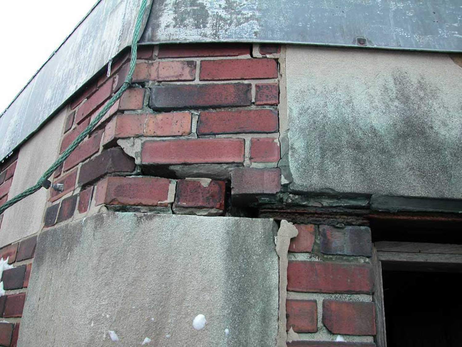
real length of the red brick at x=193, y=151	0.20 metres
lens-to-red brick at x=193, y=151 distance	1.20 metres
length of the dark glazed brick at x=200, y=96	0.20 metres
